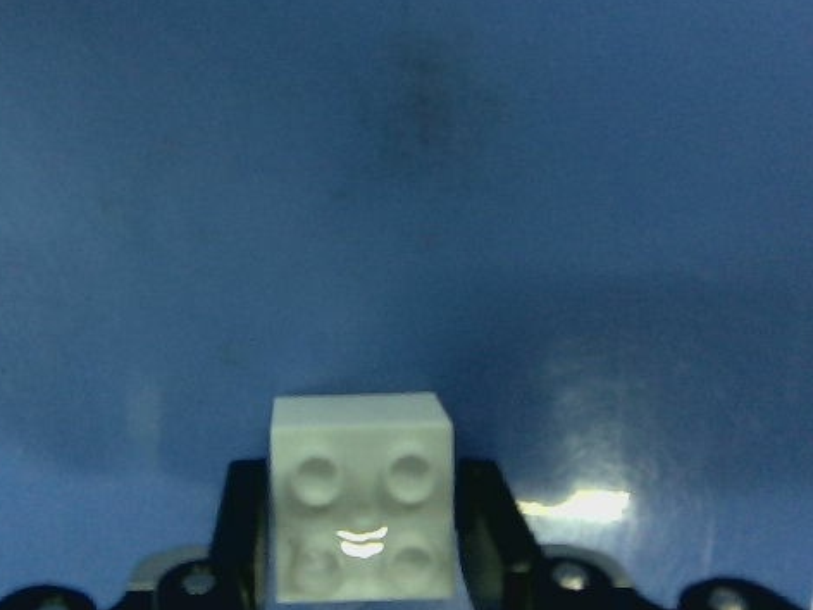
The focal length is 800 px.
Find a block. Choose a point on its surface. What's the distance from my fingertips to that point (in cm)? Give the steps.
Where the fingertips would meet: pixel (371, 500), depth ≈ 16.0 cm
Block: pixel (360, 460), depth ≈ 14.0 cm
Ahead = object depth - fingertip depth = 14.0 - 16.0 = -2.0 cm
Right of the fingertips ≈ -0.3 cm
Down from the fingertips ≈ -1.4 cm
Straight-line distance = √(ahead² + right² + down²) = √((-2.0)² + (-0.3)² + (-1.4)²) = 2.5 cm
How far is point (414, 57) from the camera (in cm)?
15.6
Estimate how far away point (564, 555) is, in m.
0.124
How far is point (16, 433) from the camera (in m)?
0.161
